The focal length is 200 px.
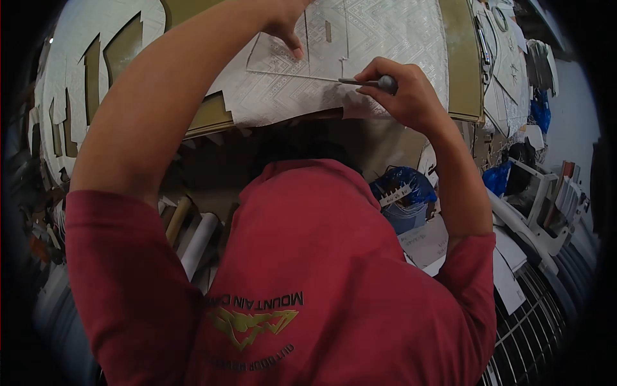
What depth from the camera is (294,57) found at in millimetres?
269

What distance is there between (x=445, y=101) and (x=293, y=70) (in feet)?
0.999

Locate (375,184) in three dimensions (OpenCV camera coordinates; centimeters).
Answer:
(50.9, -2.3, 137.2)

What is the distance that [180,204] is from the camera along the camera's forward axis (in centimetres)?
128.8

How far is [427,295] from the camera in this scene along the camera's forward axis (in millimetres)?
156

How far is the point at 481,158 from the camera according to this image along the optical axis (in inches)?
52.73

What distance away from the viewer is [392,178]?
130.5 centimetres

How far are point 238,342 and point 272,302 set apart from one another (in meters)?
0.046

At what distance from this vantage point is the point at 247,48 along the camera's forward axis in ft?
0.840

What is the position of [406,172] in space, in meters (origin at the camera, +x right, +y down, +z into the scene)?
(0.731, -0.116, 1.288)

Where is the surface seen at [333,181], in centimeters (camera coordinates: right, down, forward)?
(4.6, -1.0, 32.0)

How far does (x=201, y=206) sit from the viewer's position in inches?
54.85

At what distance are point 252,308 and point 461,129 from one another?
1844mm

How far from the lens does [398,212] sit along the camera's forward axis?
4.022ft

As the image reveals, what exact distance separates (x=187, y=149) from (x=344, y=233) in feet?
4.359

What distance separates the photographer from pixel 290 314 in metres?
0.130

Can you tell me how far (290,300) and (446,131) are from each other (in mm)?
254
